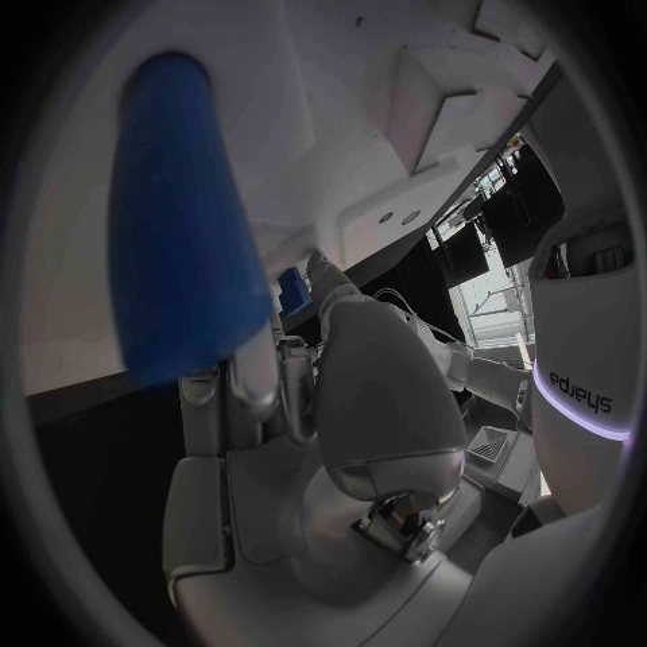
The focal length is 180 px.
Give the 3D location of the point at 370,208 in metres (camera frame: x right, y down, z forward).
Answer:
(0.035, -0.064, 0.114)

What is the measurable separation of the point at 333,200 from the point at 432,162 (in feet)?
0.185

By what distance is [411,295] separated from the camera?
137.8cm

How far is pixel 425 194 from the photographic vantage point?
125mm

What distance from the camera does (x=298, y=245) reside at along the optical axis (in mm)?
114

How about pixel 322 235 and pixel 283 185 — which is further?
pixel 322 235

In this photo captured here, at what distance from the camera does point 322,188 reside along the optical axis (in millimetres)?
82

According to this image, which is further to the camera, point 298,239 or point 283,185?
point 298,239

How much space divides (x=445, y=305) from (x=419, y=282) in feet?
0.968

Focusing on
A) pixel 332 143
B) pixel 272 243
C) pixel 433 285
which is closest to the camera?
pixel 332 143

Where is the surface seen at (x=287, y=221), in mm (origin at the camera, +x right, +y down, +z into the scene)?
(-18, -45, 94)

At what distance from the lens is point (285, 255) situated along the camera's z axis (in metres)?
0.115

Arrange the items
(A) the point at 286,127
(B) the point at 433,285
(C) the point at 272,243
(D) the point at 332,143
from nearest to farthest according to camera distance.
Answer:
(A) the point at 286,127
(D) the point at 332,143
(C) the point at 272,243
(B) the point at 433,285

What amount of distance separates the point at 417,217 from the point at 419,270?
1435 mm

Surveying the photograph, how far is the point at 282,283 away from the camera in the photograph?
13.7 cm

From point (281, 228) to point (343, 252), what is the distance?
0.298 feet

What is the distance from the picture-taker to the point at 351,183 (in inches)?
3.53

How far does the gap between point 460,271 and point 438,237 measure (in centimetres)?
29.6

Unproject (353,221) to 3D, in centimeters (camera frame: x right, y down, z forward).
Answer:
(2.4, -5.7, 11.8)

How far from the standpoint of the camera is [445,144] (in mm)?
52

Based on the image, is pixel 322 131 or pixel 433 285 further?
pixel 433 285

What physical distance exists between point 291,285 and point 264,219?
0.181 ft

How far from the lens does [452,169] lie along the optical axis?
0.102m
